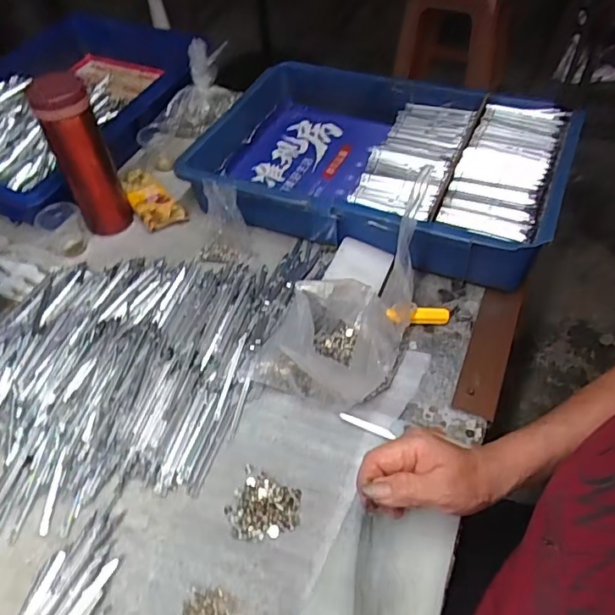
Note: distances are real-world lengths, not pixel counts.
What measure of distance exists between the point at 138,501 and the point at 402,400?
246 millimetres

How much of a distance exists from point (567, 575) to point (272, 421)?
26.4cm

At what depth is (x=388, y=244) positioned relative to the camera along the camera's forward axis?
0.55 metres

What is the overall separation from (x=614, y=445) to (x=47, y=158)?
0.66 m

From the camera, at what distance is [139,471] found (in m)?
0.45

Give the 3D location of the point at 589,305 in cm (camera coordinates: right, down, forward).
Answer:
(65.6, -0.5, 121.1)

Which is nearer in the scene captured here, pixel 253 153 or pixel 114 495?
pixel 114 495

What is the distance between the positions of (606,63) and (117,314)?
1.62 metres

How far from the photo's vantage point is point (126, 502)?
1.433 feet

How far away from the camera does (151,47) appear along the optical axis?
847 millimetres

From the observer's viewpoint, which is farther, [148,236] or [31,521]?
[148,236]

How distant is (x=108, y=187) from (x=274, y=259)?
21.4 cm

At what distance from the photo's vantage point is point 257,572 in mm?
396

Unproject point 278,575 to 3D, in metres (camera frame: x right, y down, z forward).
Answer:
(-0.022, 0.202, 0.391)

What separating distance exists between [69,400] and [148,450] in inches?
3.43

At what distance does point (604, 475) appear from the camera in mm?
280

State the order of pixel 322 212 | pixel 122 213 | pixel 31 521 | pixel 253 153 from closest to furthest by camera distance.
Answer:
pixel 31 521
pixel 322 212
pixel 122 213
pixel 253 153

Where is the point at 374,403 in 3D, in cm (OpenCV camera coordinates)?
(6.1, 8.7, 47.0)

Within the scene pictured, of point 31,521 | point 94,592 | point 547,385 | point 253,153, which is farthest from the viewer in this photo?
point 547,385

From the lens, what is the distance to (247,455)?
1.497 feet

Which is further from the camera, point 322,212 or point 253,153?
point 253,153

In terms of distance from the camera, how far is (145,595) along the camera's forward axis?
389 millimetres

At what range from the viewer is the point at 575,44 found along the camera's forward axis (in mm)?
1445
